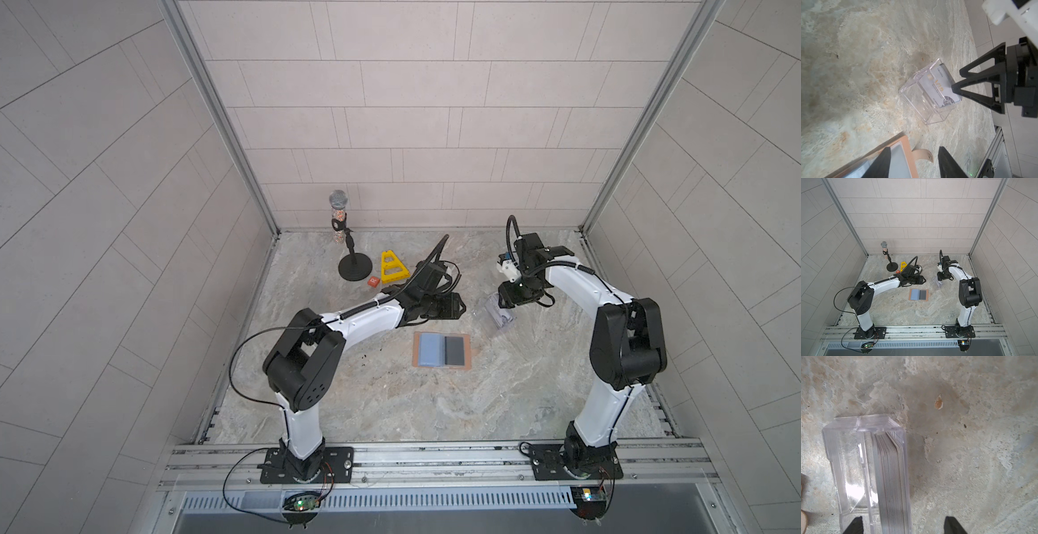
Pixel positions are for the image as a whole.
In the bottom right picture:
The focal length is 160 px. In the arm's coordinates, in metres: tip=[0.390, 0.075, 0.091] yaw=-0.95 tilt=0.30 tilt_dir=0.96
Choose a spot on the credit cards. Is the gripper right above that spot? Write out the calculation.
Credit cards: at (895, 479)
Going straight down, the gripper lands at: (906, 513)
Error right in the image ≈ -0.006 m
Error up in the image ≈ 0.022 m
Image right, in the arm's axes = (cos(yaw), sin(yaw)) = (cos(-0.95), sin(-0.95)) = (0.582, -0.813)
Image up, in the arm's axes = (-sin(yaw), cos(yaw)) = (0.813, 0.582)
Move = error right × image right + error up × image up = -0.006 × (0.582, -0.813) + 0.022 × (0.813, 0.582) = (0.014, 0.018) m
Target = tip + move = (0.390, 0.075) + (0.014, 0.018) = (0.404, 0.093) m
Distance to move = √(0.014² + 0.018²) = 0.023 m
Lined up (within 0.02 m)? 0.023 ≥ 0.02, so no
